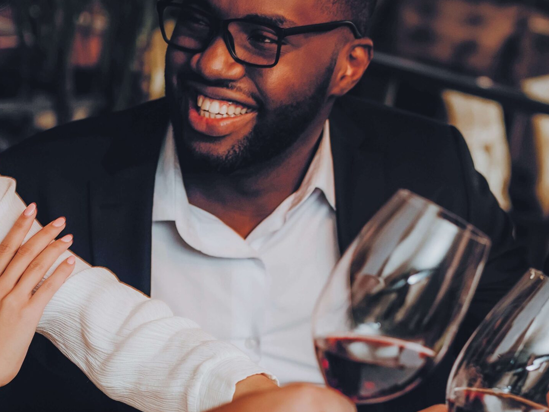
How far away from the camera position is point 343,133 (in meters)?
1.99

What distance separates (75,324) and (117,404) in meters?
0.35

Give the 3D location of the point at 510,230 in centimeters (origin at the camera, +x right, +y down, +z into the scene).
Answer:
(53, 5, 203)

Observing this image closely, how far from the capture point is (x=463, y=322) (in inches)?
73.4

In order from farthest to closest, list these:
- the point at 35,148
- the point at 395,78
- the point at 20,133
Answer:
1. the point at 20,133
2. the point at 395,78
3. the point at 35,148

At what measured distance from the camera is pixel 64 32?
291cm

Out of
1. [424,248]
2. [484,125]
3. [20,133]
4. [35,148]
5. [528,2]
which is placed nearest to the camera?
[424,248]

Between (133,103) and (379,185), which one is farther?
(133,103)

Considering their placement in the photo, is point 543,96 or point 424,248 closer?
point 424,248

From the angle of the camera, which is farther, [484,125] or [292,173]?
[484,125]

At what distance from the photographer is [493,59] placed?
5.23 meters

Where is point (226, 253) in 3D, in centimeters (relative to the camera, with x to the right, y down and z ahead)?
(-9, 9, 180)

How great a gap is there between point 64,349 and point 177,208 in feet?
1.48

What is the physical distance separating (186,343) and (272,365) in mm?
528

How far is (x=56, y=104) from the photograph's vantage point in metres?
3.06

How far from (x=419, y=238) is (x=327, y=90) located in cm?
102

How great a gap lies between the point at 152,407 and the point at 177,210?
55 centimetres

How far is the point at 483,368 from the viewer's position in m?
0.96

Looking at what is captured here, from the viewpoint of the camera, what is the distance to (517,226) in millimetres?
3573

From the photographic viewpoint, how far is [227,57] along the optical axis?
1706mm

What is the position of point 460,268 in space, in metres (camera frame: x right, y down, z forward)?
(0.19, 0.06, 0.91)

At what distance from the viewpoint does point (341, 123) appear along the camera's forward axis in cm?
202

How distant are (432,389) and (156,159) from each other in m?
0.71
